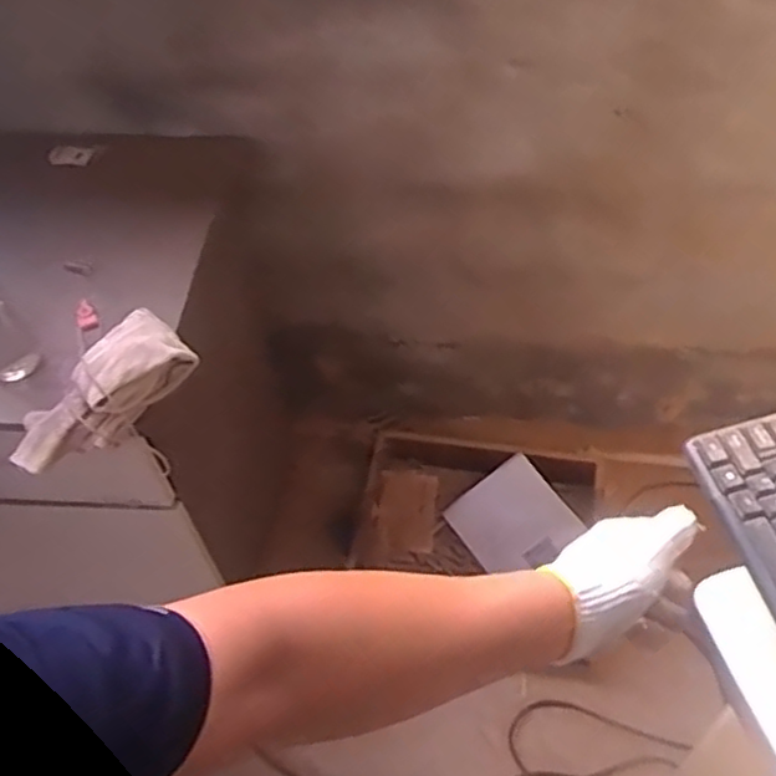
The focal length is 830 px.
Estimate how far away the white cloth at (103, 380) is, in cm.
97.7
